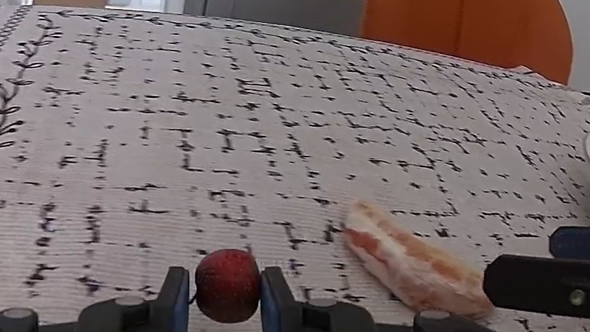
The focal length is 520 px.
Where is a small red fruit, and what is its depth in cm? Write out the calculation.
Position in the image: (226, 277)
Opposite edges: (227, 249), (227, 323)
Size in pixels = 323 - 249 = 74 px
Physical size ≈ 2.1 cm
Distance from the camera = focal length * physical size / size in pixels = 520 * 2.1 / 74 = 14.8 cm
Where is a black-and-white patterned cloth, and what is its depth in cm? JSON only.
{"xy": [73, 155], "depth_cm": 26.2}
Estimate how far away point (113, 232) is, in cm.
21.6
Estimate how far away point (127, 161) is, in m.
0.265
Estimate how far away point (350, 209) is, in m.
0.249
